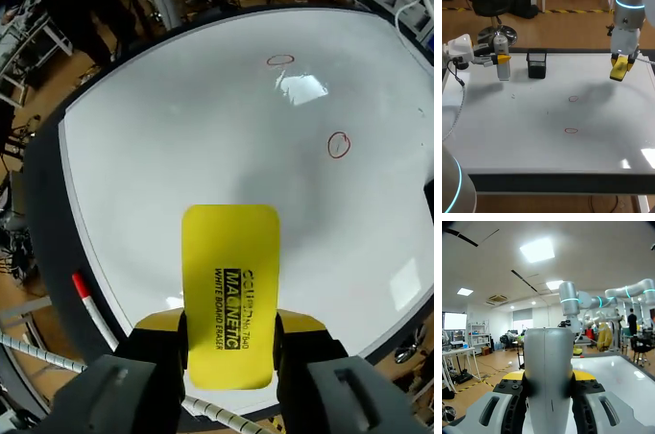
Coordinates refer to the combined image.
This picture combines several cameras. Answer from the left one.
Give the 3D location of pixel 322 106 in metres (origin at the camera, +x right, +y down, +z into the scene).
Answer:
(0.131, -0.143, 0.206)

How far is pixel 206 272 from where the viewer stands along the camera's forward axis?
0.297 ft

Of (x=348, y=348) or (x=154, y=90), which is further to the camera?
(x=154, y=90)

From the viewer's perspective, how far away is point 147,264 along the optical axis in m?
0.220

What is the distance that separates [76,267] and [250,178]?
26.9cm

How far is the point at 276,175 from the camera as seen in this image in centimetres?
20.8

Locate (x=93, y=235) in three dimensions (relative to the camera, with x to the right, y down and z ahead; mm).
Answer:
(-165, 23, 233)

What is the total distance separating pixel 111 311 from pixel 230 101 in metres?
0.313

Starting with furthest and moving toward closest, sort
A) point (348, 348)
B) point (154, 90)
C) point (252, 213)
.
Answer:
1. point (154, 90)
2. point (348, 348)
3. point (252, 213)

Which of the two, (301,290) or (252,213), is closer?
(252,213)

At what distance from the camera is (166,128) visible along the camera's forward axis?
0.230 meters

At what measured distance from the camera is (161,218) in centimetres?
22.1

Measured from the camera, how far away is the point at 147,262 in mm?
220

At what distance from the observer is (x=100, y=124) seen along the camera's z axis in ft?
0.812

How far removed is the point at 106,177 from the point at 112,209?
0.153 feet

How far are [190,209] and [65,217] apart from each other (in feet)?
0.883

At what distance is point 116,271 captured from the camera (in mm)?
225

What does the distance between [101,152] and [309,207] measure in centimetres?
27.8

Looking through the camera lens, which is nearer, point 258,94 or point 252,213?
point 252,213

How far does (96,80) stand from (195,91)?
0.727 feet

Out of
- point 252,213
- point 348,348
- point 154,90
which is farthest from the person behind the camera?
point 154,90

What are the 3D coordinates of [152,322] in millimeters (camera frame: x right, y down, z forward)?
(-30, 48, 80)

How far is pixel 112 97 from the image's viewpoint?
25.0 centimetres
